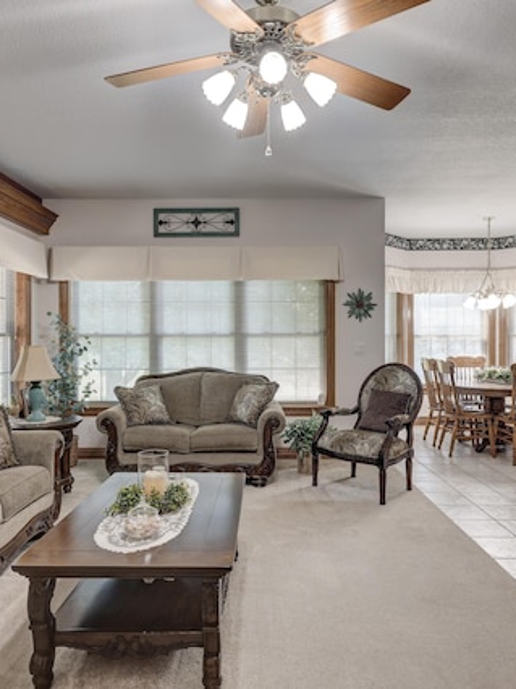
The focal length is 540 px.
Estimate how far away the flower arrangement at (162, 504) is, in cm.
241.2
